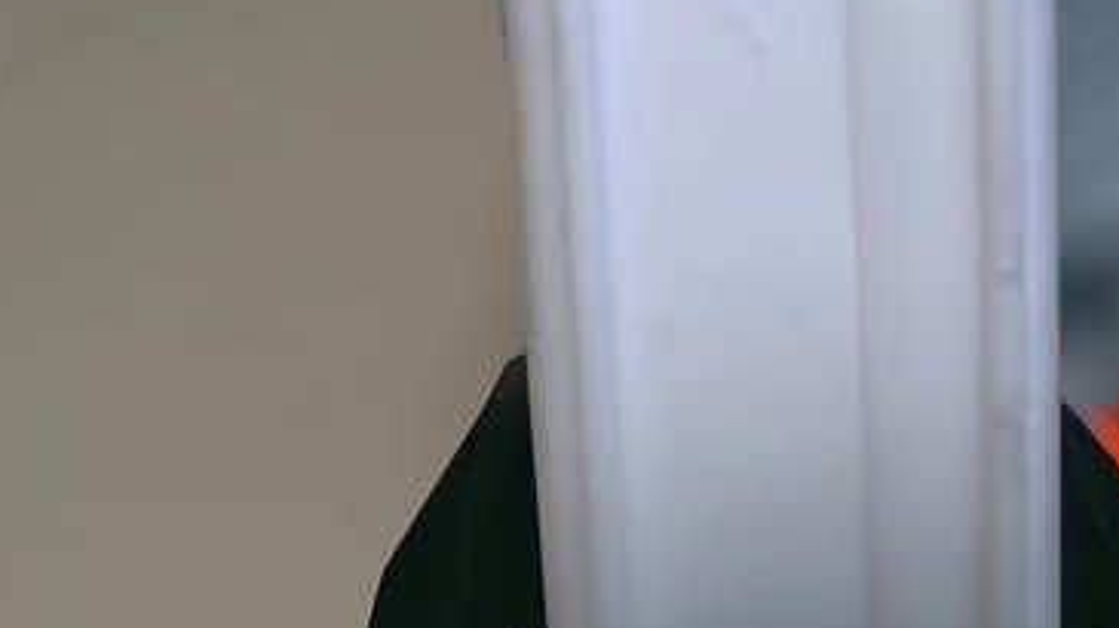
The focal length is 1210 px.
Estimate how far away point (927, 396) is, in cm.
6.5
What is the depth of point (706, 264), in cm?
6.4
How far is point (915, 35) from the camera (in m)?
0.062
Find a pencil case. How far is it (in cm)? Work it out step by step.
Pixel: (786, 185)
Endpoints: (524, 211), (1051, 194)
Size in pixels = sqrt((1051 - 524)**2 + (211 - 194)**2) = 527 px
True size ~ 2.8 cm
Distance from the camera = focal length * true size / size in pixels = 1210 * 2.8 / 527 = 6.4 cm
